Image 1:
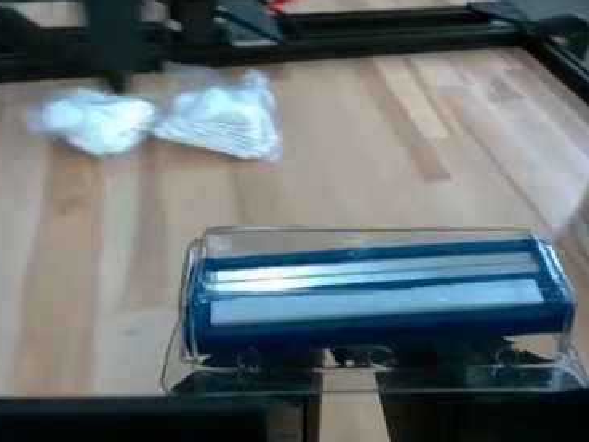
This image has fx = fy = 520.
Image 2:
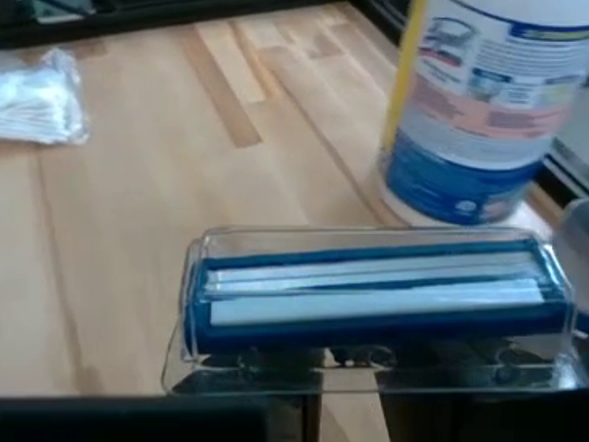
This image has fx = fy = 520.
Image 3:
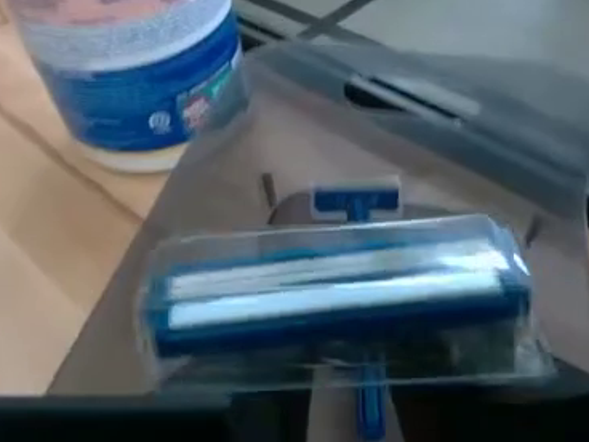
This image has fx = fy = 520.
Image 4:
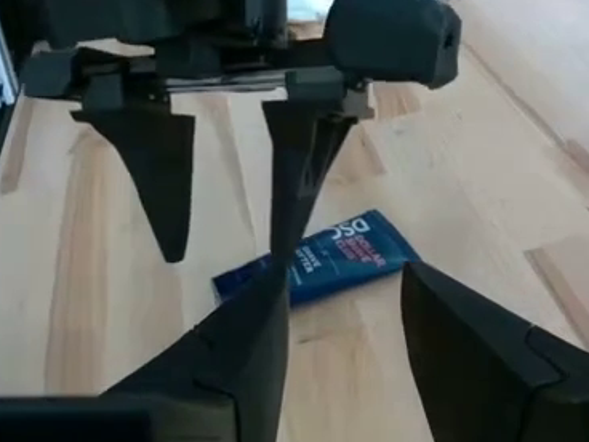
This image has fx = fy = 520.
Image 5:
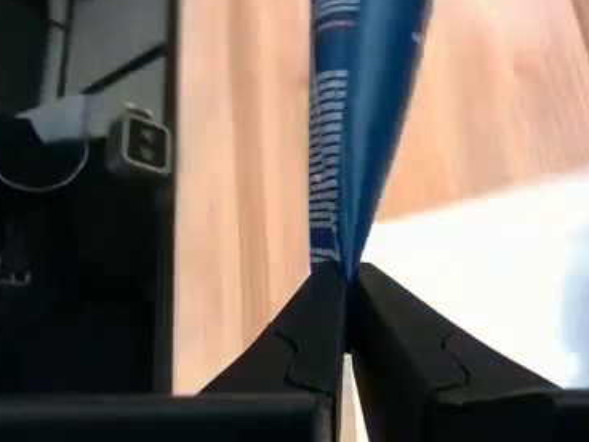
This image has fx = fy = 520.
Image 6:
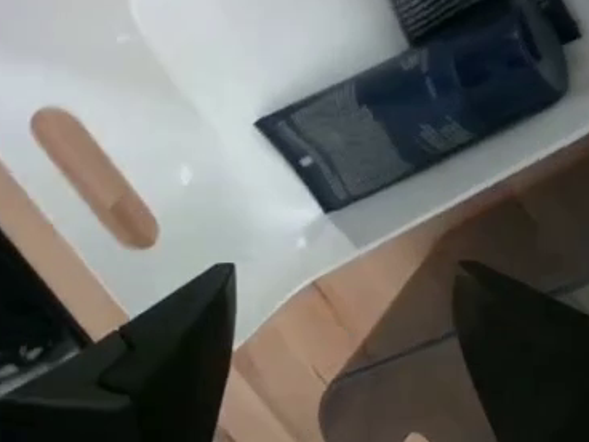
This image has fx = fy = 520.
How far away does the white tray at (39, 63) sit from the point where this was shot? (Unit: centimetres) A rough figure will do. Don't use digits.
seventeen centimetres

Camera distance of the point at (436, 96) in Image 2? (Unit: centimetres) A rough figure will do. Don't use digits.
twenty-nine centimetres

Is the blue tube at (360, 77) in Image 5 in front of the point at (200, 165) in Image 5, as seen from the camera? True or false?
true

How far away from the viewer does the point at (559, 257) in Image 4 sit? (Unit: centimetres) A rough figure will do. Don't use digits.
twenty-five centimetres

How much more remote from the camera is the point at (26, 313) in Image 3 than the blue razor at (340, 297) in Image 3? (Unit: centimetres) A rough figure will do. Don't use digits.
nineteen centimetres

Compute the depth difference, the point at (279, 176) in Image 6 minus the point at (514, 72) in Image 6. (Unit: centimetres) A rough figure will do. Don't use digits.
eight centimetres

